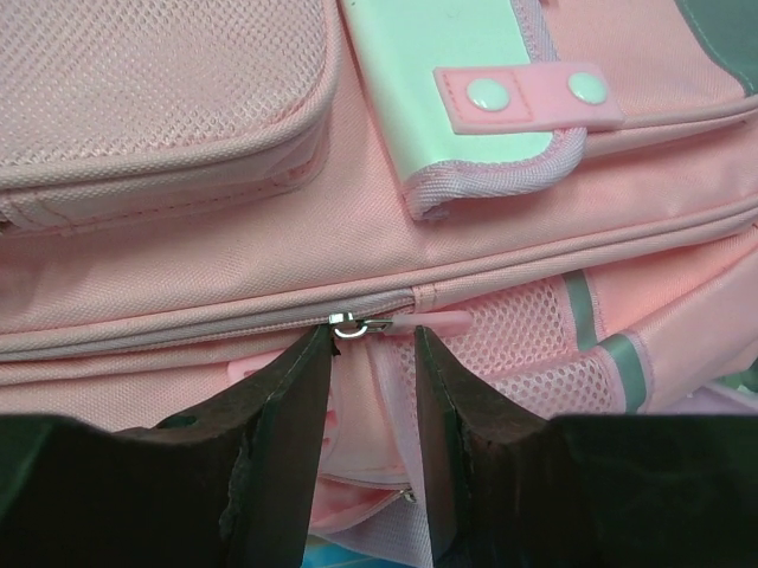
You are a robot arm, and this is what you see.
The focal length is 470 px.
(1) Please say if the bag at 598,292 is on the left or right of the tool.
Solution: Right
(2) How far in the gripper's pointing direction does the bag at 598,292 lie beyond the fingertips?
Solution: Around 2.7 centimetres
